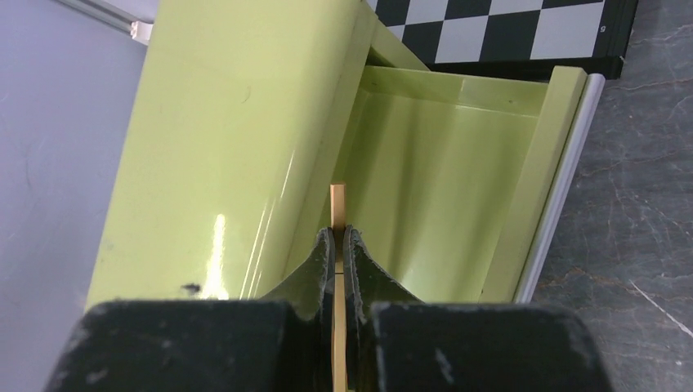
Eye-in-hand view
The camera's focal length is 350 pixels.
<question>Depth to pixel (440, 168), please.
A: 36.8 in
B: 18.3 in
C: 9.1 in</question>
<answer>C</answer>
<question>How far away does pixel (527, 125) sit from the point where this was shot?
A: 8.1 in
B: 25.8 in
C: 4.5 in
D: 14.4 in</question>
<answer>A</answer>
<question>What's the as-the-crow-flies distance from pixel (169, 321) to pixel (527, 125)?
A: 18.2 in
B: 8.6 in</question>
<answer>B</answer>
<question>Determine the additional camera distance of pixel (643, 108) over pixel (169, 321).
A: 11.4 in
B: 7.9 in</question>
<answer>B</answer>
<question>Between pixel (675, 185) and pixel (67, 126), which is further from where the shot was taken?
A: pixel (675, 185)
B: pixel (67, 126)</question>
<answer>B</answer>
<question>What's the depth to pixel (452, 240)?
A: 8.7 in
B: 40.6 in
C: 18.8 in</question>
<answer>A</answer>
